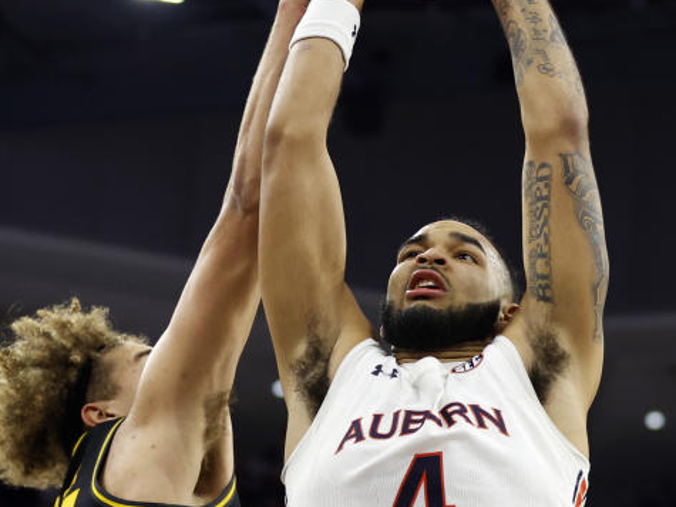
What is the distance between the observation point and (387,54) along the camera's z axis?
16.4m

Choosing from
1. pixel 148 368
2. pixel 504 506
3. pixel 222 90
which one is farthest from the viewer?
pixel 222 90

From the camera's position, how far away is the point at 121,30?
55.9 ft

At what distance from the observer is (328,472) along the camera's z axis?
3.17m

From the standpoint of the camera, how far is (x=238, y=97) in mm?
15759

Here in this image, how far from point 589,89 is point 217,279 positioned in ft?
43.7

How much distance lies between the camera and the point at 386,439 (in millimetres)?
3161

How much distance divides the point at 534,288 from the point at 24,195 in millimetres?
14138

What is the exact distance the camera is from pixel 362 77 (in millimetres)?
16333

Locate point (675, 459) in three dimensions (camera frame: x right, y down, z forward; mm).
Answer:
(4549, 2771, 23453)

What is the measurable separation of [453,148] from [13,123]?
4588 millimetres

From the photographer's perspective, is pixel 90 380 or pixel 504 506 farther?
pixel 90 380

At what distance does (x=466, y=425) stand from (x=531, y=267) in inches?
16.0

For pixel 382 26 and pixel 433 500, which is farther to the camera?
pixel 382 26

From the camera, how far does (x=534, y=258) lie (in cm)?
338

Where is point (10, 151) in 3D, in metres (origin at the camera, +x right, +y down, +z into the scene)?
(-3.30, -1.02, 17.10)

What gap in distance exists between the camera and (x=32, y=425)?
433 centimetres

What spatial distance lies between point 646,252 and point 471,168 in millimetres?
1963

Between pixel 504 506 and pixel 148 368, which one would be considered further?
pixel 148 368

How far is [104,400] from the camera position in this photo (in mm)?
4277

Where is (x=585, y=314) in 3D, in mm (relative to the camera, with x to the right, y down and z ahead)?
(473, 115, 3304)

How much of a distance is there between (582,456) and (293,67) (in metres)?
0.97

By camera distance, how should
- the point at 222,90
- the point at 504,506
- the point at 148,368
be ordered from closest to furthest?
the point at 504,506, the point at 148,368, the point at 222,90
